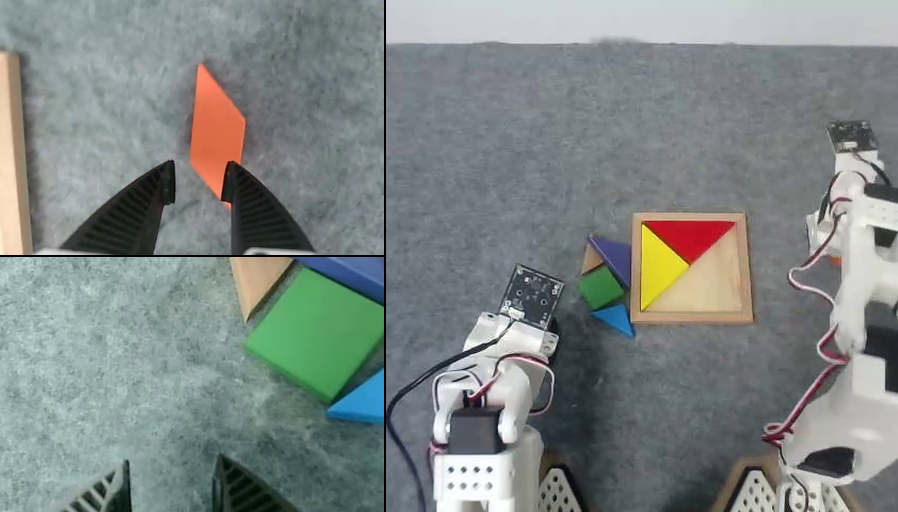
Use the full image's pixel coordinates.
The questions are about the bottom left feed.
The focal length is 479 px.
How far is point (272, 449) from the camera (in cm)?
15.0
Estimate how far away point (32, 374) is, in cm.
17.5
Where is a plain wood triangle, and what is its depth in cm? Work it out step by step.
Location: (258, 266)
Endpoints: (233, 272), (291, 258)
Apparent span = √((291 − 233)² + (272 − 258)²) = 60 px
True span ≈ 2.0 cm
Depth = focal length × true span / apparent span = 479 × 2.0 / 60 = 16.0 cm
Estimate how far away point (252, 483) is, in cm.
11.7
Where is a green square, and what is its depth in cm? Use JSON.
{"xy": [321, 334], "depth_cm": 14.8}
